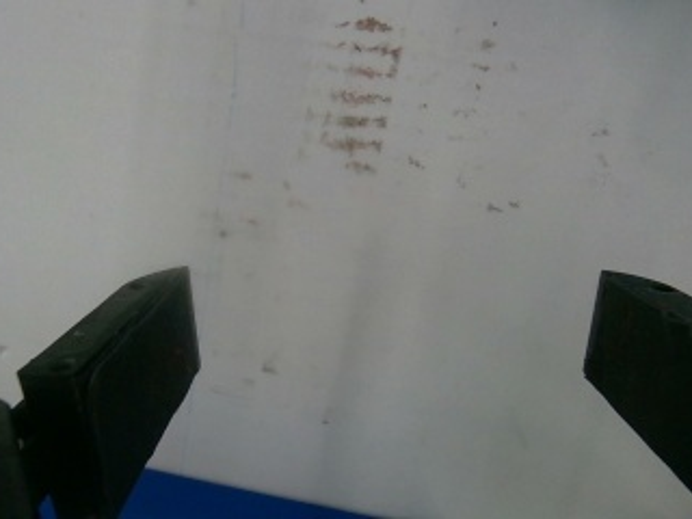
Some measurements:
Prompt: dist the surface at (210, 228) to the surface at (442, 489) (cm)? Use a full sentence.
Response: The Euclidean distance from the surface at (210, 228) to the surface at (442, 489) measures 19.1 cm.

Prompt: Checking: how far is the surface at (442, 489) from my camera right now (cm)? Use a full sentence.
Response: The surface at (442, 489) is at a depth of 26.0 cm.

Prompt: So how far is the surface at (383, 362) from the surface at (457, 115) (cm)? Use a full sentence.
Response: The distance separating the surface at (383, 362) and the surface at (457, 115) is roughly 13.0 cm.

